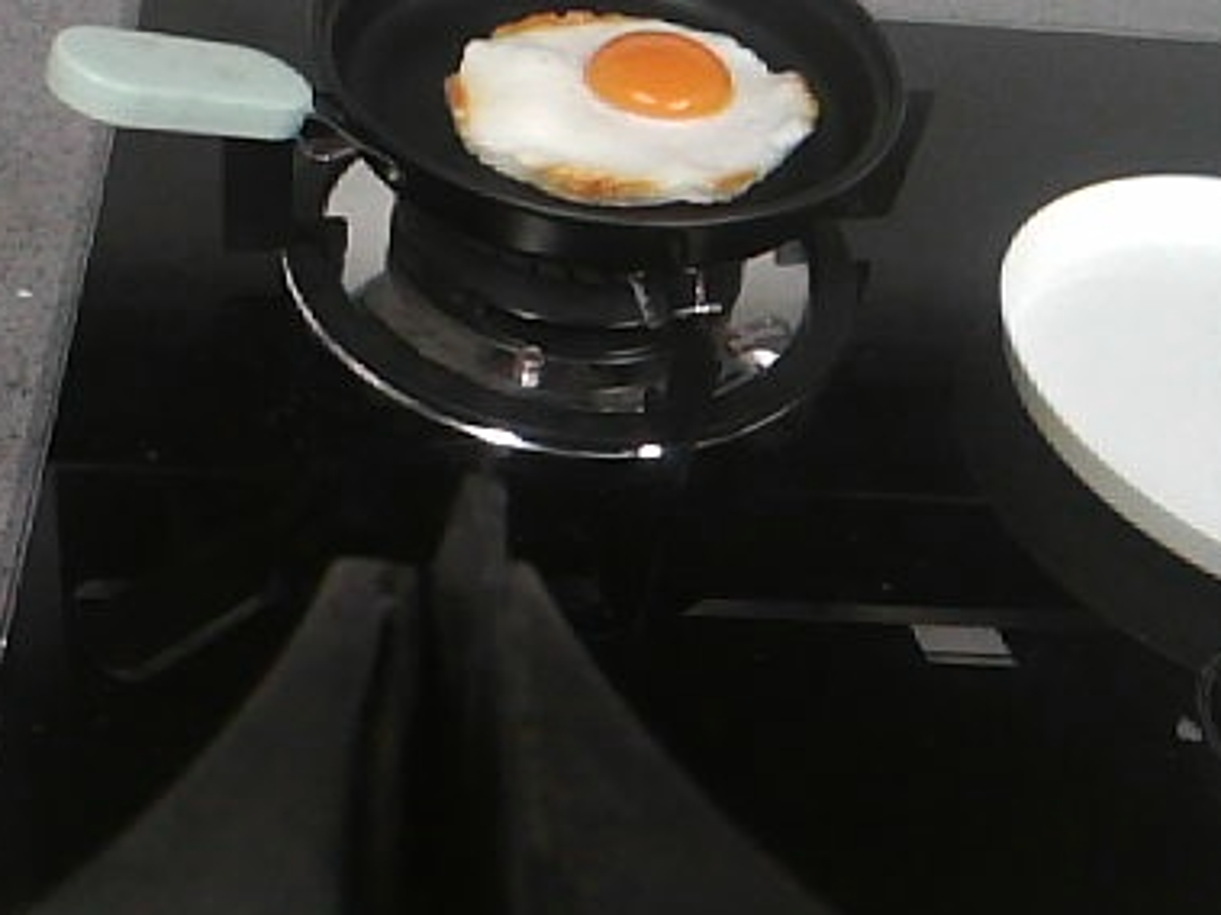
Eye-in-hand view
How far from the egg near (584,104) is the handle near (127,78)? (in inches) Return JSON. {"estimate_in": 5.4}
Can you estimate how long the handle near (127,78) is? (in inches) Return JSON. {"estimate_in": 2.5}
